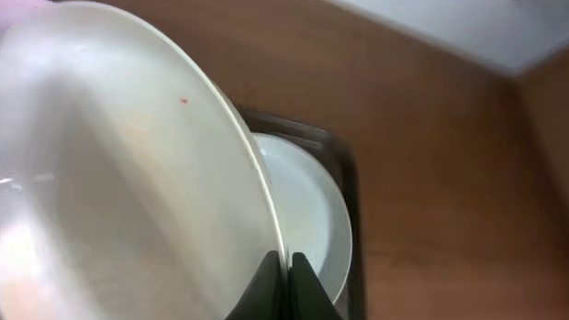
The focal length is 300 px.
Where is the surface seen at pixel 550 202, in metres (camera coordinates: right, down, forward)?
(0.519, 0.082, 0.576)

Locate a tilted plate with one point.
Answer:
[132,168]

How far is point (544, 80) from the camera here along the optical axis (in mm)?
662

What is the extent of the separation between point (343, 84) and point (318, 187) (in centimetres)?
18.9

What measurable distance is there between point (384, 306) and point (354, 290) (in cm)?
4.3

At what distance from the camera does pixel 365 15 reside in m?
0.545

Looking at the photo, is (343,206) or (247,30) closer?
(343,206)

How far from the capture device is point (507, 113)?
645 mm

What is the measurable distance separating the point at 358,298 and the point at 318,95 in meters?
0.257

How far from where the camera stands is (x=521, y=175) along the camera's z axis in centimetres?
56.7

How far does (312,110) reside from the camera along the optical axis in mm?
397

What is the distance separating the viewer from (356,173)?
377 millimetres

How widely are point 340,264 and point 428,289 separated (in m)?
0.143

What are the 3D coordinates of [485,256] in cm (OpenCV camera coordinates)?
(29.5, 14.1, 43.3)

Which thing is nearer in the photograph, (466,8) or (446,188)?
(446,188)

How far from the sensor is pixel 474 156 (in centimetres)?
52.3

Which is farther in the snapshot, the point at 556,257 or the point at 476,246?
the point at 556,257

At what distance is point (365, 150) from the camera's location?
0.410 metres
